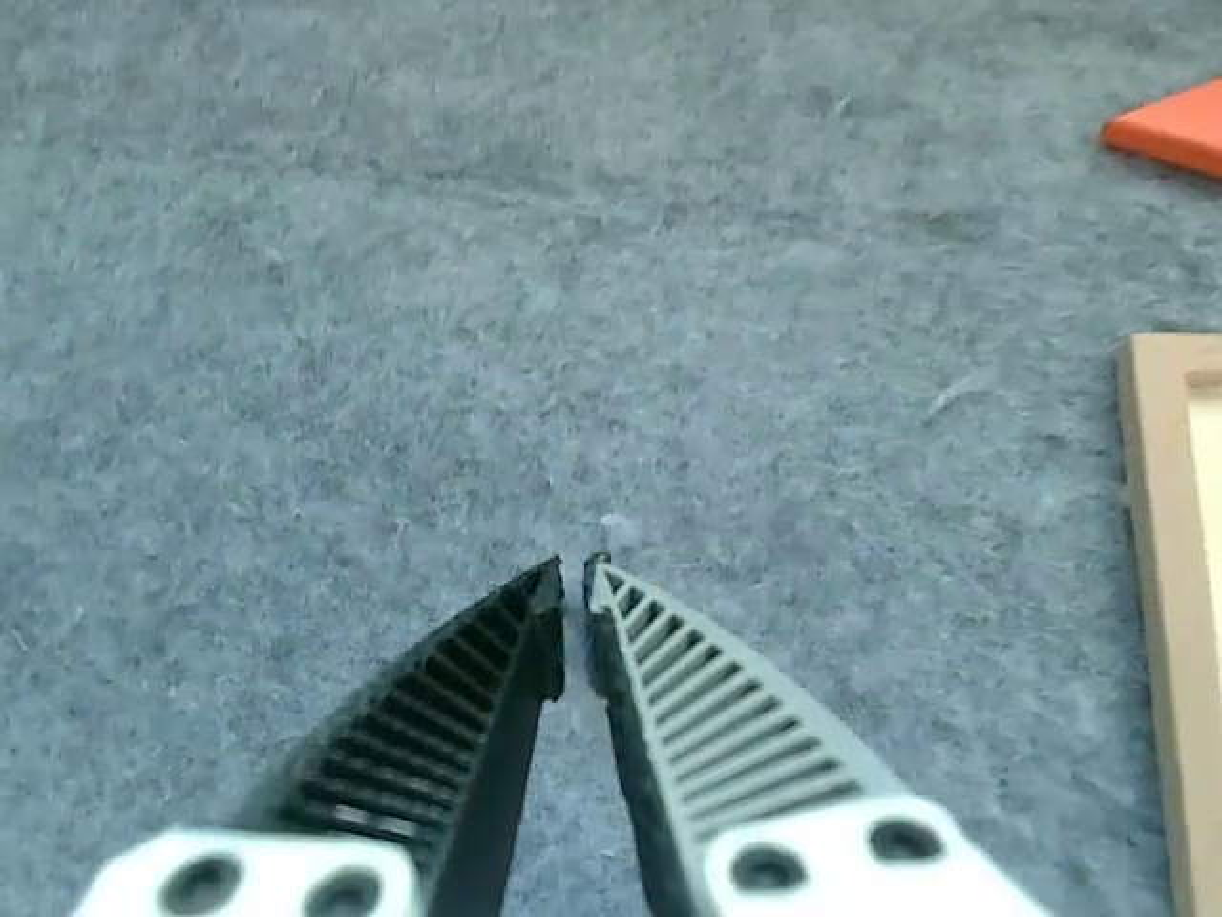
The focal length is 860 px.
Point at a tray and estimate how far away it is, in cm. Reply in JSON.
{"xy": [1161, 574], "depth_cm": 17.6}
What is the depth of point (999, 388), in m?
0.200
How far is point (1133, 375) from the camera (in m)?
0.189
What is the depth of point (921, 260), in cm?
21.2
